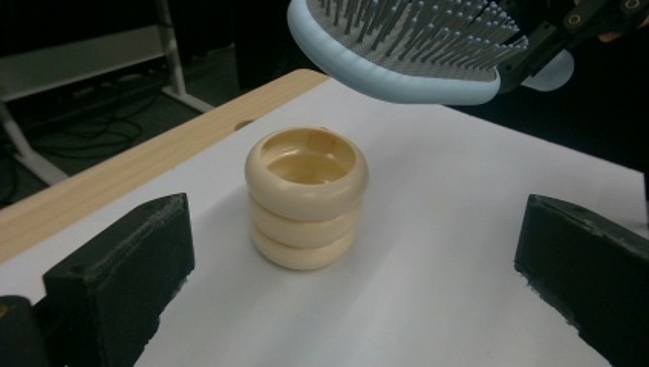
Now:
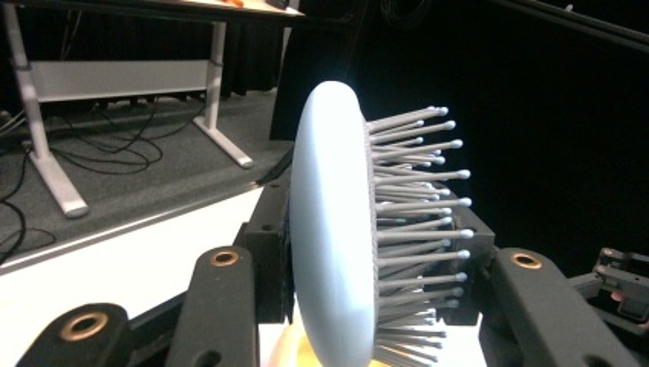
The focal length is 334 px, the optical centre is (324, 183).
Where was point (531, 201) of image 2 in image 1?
hidden
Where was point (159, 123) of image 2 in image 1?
[129, 101]
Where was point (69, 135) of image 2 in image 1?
[46, 131]
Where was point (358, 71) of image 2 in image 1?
out of view
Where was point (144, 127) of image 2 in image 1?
[116, 108]
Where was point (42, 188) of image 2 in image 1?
[37, 183]
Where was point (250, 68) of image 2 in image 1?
[203, 25]
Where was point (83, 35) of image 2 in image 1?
[21, 23]
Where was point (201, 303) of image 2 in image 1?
on the gripper
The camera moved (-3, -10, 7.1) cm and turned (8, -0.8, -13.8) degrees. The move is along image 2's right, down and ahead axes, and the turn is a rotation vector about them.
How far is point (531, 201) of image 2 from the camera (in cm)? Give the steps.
Same point in image 1: hidden, so can't triangulate
Estimated depth ≈ 111.8 cm
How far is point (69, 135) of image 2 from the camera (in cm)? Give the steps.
Same point in image 1: (46, 131)
Lens distortion: small
With the camera's turn undone = (46, 131) rotated by (-8, 0.8, 13.8) degrees = (75, 116)
Shift in y = 116 - 135 = -19 px
Pixels from centre = 116 - 183 = -67 px
Depth = (focal length * move down - pixels from centre * move ahead) / shift = (334 * (-10) - (-67) * 7.1) / (-19) = (-3340 - (-475.7)) / (-19) = -2864.3 / (-19) = 150.8 cm
